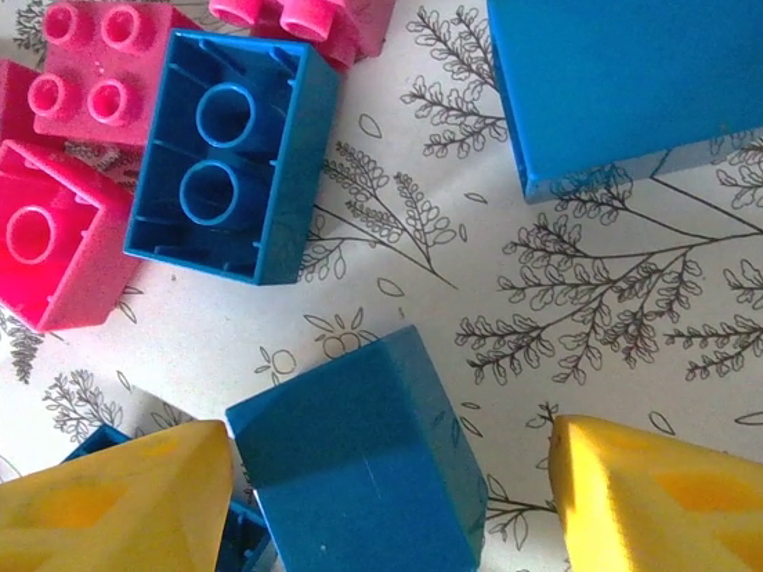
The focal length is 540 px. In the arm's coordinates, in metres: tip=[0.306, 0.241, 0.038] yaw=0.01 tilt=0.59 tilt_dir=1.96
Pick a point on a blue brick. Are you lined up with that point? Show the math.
Blue brick: pixel (360, 455)
Where the gripper would land: (391, 445)
Error right in the picture: about -0.003 m
Error up in the picture: about 0.001 m
Picture right, in the arm's axes = (cos(yaw), sin(yaw)) = (cos(0.01), sin(0.01)) = (1.000, 0.010)
Picture up, in the arm's axes = (-sin(yaw), cos(yaw)) = (-0.010, 1.000)
Move = error right * picture right + error up * picture up = -0.003 * (1.000, 0.010) + 0.001 * (-0.010, 1.000) = (-0.003, 0.001) m
New position = tip + move = (0.306, 0.241) + (-0.003, 0.001) = (0.303, 0.242) m
Length of the move = sqrt((-0.003)^2 + 0.001^2) = 0.003 m
Lined up (within 0.02 m)? 0.003 < 0.02, so yes
